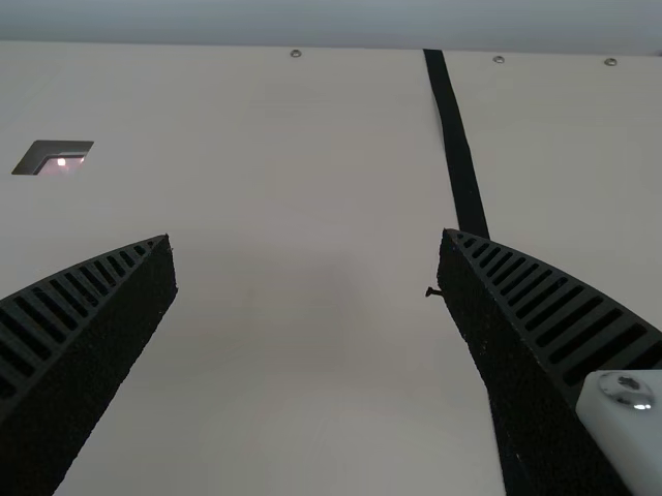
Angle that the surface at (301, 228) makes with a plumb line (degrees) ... 90
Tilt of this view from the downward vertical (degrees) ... 36
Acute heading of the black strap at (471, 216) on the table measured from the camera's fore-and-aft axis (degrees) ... 2
